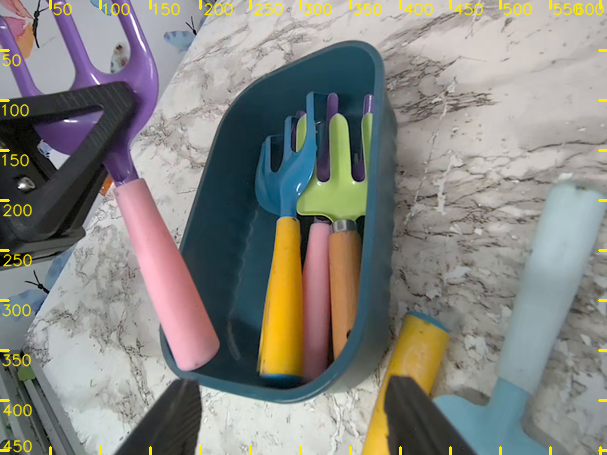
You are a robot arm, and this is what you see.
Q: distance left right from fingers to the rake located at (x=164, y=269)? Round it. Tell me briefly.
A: 2 inches left or so.
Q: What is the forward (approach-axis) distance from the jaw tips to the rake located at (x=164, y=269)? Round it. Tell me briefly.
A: I'd say 3 inches.
